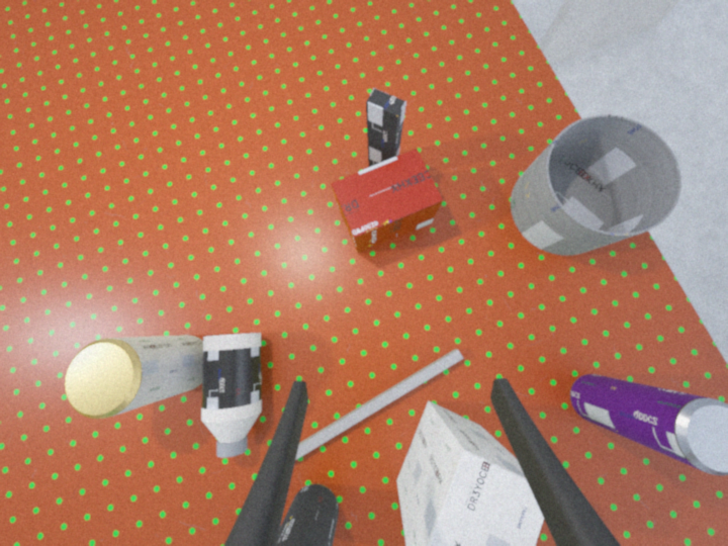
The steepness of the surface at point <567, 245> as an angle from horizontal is 89°.
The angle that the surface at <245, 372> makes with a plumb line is 41°.
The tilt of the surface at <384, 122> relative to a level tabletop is 90°.
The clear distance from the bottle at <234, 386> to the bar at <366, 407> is 36 mm.
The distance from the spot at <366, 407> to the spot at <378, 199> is 233 mm.
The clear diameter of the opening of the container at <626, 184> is 127 mm.
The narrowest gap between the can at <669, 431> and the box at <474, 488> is 106 mm.
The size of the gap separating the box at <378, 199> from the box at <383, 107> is 12 mm.
